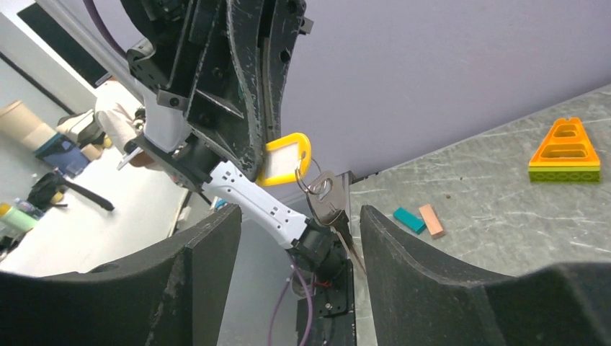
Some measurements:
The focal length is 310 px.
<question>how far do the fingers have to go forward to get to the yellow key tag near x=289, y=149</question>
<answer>Approx. 1.9 cm.</answer>
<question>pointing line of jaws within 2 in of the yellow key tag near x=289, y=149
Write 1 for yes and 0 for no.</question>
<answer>1</answer>
